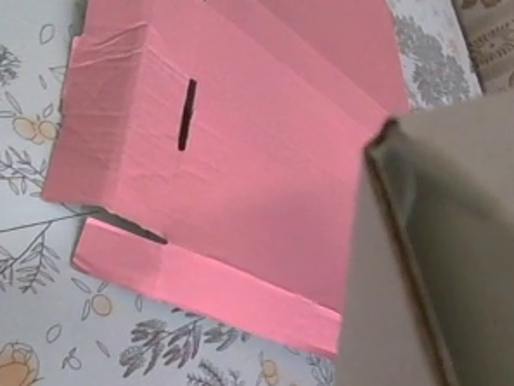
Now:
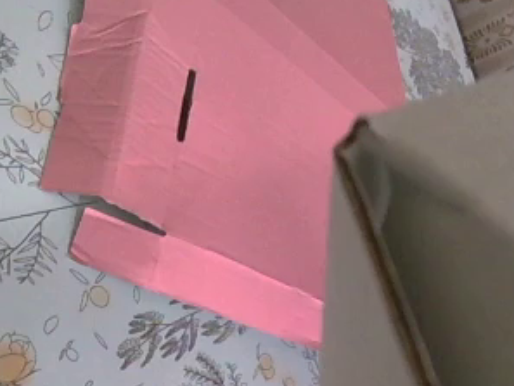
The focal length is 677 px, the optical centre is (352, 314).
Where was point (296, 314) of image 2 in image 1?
[300, 320]
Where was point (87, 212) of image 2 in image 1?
[89, 221]
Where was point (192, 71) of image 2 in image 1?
[193, 81]
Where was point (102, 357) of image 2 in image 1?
[105, 365]
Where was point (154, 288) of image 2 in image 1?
[157, 296]
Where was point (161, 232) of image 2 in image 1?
[163, 241]
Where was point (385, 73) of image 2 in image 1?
[387, 80]
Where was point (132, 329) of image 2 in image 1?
[134, 337]
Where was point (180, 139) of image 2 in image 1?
[181, 148]
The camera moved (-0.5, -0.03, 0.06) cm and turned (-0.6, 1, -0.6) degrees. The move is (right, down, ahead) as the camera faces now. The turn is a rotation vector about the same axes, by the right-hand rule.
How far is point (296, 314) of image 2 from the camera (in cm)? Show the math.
Same point in image 1: (300, 320)
Lens distortion: small
Corrected for the turn = (300, 320) rotated by (0.6, -1, 0.6) degrees = (288, 312)
Shift in x = 288 - 296 = -8 px, too small to triangulate
Depth ≈ 35.8 cm
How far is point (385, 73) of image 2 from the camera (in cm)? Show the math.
Same point in image 1: (387, 80)
Lens distortion: small
Corrected for the turn = (387, 80) rotated by (0.6, -1, 0.6) degrees = (378, 73)
Shift in x = 378 - 385 = -7 px, too small to triangulate
Depth ≈ 48.2 cm
